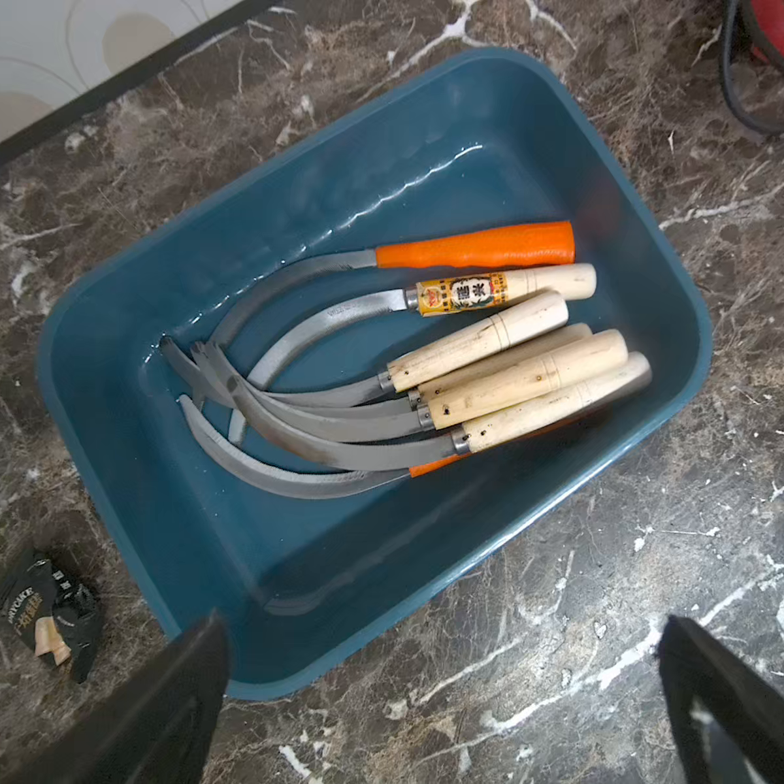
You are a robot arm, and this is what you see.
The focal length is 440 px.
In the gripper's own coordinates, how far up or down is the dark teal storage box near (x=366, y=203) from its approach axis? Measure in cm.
up by 5.7cm
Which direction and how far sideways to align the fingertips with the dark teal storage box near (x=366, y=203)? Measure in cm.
left by 5.8cm
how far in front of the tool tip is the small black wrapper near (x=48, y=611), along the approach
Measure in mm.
126mm
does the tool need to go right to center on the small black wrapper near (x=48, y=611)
no
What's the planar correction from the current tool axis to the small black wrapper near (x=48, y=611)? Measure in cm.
left by 25.2cm, down by 15.4cm
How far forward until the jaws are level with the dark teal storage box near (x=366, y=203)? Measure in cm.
28.4cm
